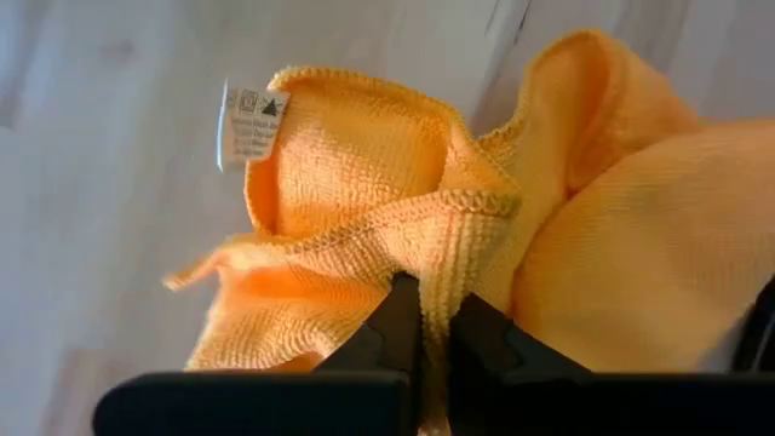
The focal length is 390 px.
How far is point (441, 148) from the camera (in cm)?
11.8
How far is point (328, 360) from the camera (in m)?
0.061
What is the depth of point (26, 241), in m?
0.161
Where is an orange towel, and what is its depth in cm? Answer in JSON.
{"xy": [375, 145], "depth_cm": 12.0}
